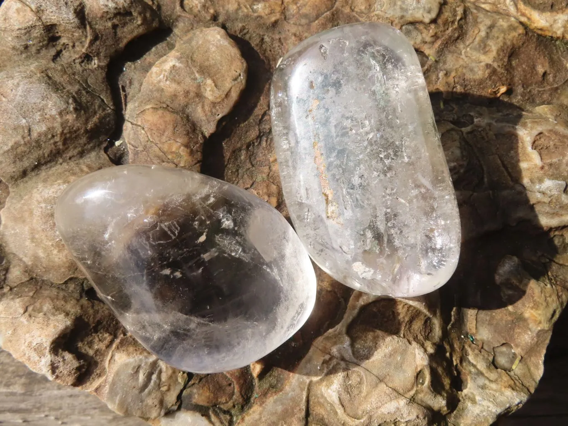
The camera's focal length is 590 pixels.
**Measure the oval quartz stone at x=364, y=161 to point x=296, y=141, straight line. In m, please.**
Estimated: 0.009 m.

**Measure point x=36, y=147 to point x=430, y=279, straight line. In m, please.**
Estimated: 0.054 m.

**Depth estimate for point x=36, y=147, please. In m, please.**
Depth: 0.078 m.

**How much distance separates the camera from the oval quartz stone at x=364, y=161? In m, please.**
About 0.075 m.

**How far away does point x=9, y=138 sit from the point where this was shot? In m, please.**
That's 0.077 m.

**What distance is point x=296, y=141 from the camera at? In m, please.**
0.077 m or so.

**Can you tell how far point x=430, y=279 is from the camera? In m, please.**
Looks like 0.074 m.

